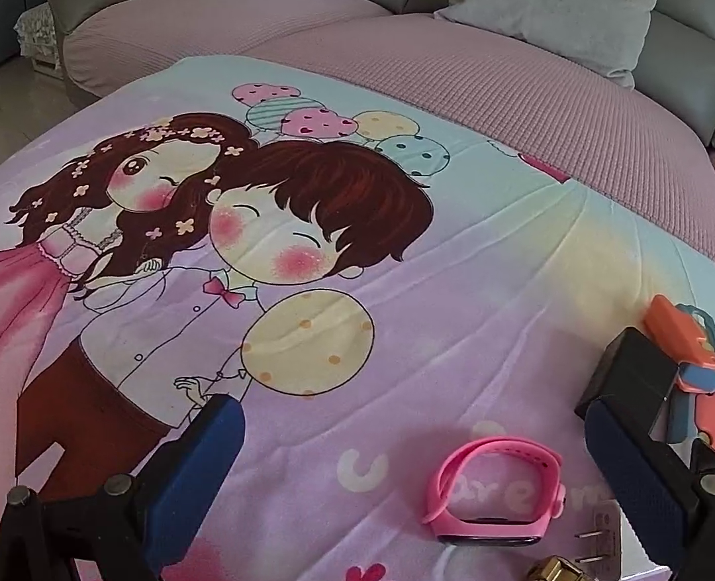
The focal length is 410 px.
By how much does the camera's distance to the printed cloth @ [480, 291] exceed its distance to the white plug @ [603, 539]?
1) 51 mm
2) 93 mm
2
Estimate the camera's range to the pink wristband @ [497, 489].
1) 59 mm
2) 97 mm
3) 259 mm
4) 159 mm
4
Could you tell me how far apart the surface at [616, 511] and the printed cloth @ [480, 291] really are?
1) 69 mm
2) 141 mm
2
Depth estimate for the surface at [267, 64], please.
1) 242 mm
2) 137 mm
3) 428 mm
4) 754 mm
3
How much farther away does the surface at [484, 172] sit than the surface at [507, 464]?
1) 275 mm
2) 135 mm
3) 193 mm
2
